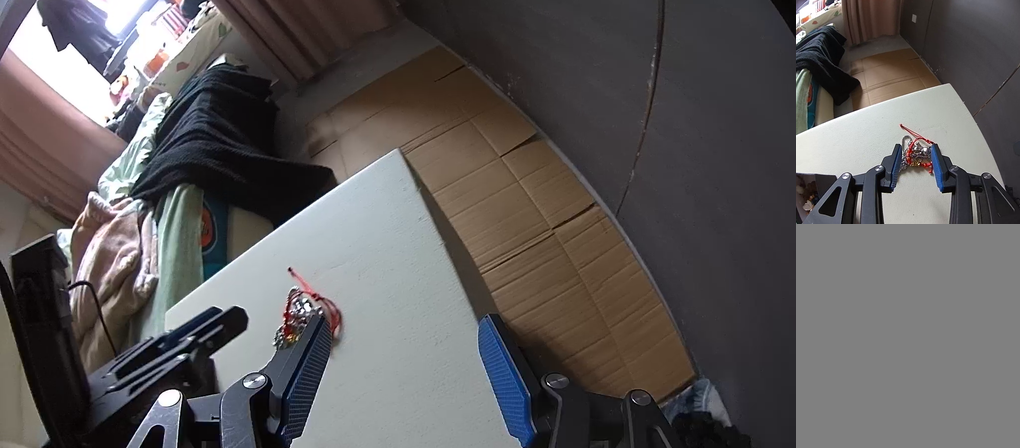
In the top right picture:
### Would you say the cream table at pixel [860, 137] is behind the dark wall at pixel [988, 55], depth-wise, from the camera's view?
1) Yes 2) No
2)

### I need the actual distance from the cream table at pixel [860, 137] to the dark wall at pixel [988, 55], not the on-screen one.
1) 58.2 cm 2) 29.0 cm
1)

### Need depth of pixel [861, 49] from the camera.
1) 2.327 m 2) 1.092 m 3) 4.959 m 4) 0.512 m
2)

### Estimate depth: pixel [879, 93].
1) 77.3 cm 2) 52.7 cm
1)

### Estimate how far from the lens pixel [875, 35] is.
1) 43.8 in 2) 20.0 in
1)

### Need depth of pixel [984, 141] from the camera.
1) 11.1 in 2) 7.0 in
2)

